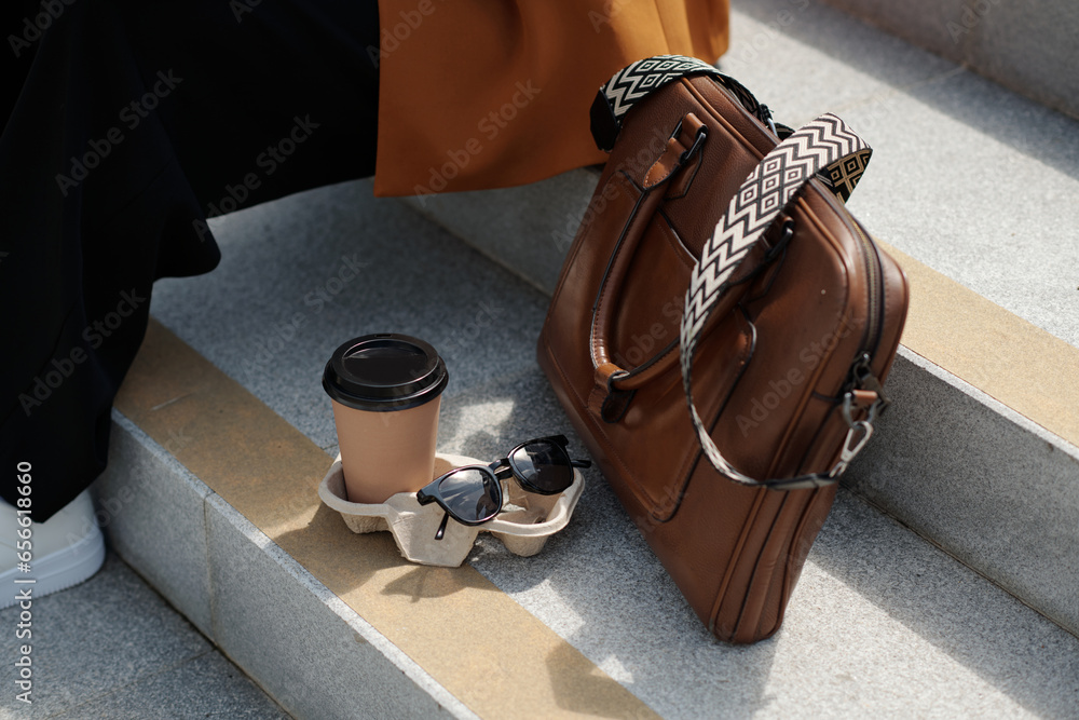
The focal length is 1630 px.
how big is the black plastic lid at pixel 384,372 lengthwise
8.9 cm
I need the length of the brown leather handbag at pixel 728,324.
40.0 cm
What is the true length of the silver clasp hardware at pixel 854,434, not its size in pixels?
5.5 cm
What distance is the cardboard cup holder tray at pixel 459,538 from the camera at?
120.6 cm
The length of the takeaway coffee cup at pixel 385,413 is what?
12.1 cm
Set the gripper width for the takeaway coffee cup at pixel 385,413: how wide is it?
7.6 cm
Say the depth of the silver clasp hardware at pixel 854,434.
105.0 cm
